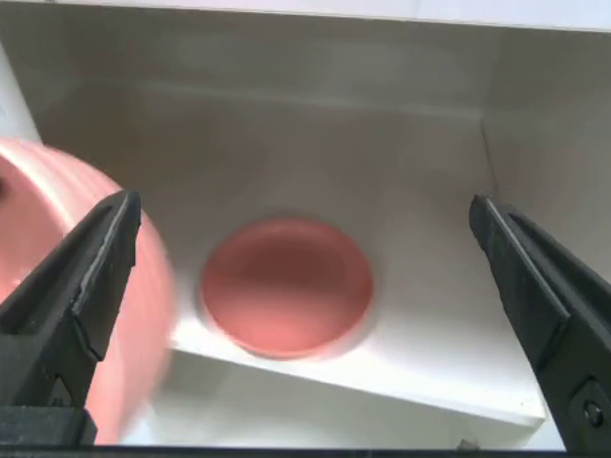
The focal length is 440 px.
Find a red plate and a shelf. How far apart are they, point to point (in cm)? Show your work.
Red plate: at (287, 287), depth ≈ 45.6 cm
Shelf: at (425, 338), depth ≈ 43.1 cm
Offset across the image ≈ 14.2 cm
Depth offset = 45.6 - 43.1 = 2.5 cm
Total distance = sqrt(offset across the image^2 + depth offset^2) = sqrt(14.2^2 + 2.5^2) = 14.4 cm
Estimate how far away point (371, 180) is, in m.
0.649
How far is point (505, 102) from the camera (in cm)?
58.3
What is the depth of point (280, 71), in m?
0.710
